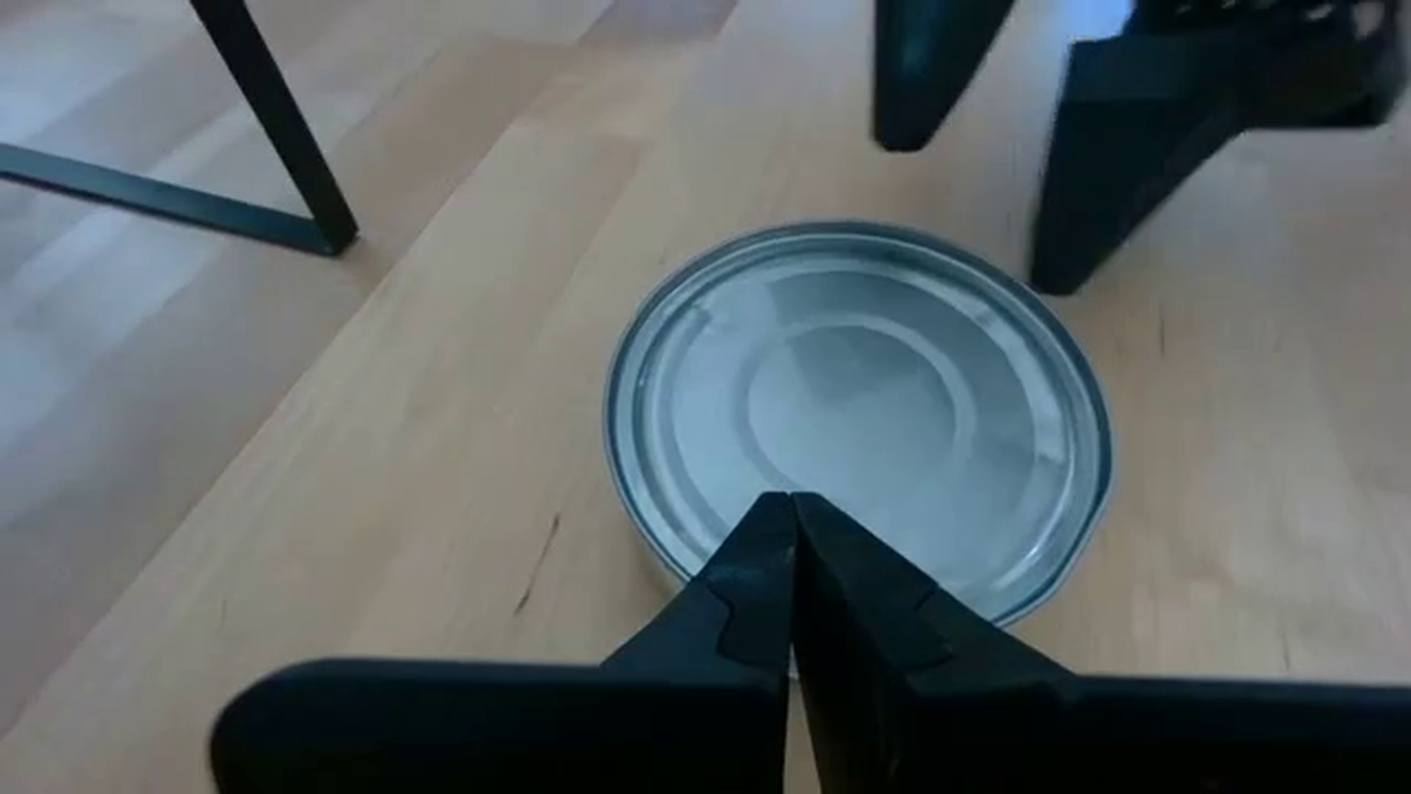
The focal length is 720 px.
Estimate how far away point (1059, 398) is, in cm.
11.8
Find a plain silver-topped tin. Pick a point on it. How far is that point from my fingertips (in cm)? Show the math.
Where the fingertips would meet: at (777, 529), depth ≈ 11.0 cm
Plain silver-topped tin: at (845, 367), depth ≈ 12.8 cm
Forward = object depth − fingertip depth = 12.8 − 11.0 = 1.8 cm
Right of the fingertips ≈ 1.4 cm
Down from the fingertips ≈ -2.6 cm
Straight-line distance = √(forward² + right² + down²) = √(1.8² + 1.4² + (-2.6)²) = 3.5 cm
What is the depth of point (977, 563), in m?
0.106
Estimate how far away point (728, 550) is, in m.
0.083
